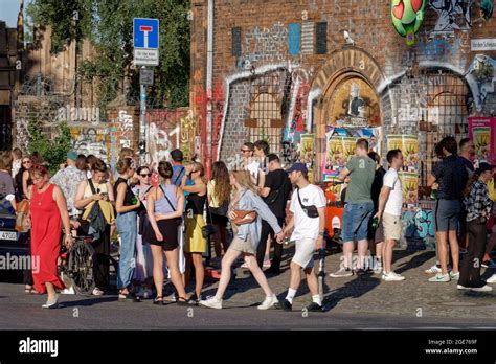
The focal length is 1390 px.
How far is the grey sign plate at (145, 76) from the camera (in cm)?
2510.9
